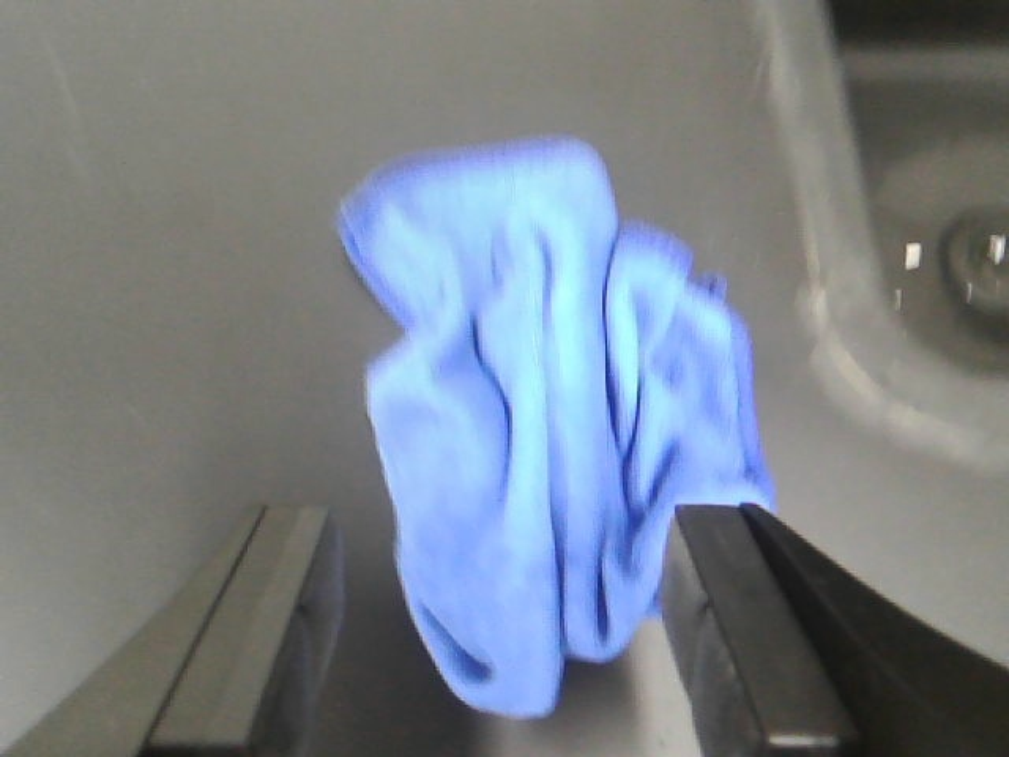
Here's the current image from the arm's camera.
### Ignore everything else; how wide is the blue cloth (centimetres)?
11.4

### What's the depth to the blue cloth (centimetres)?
20.8

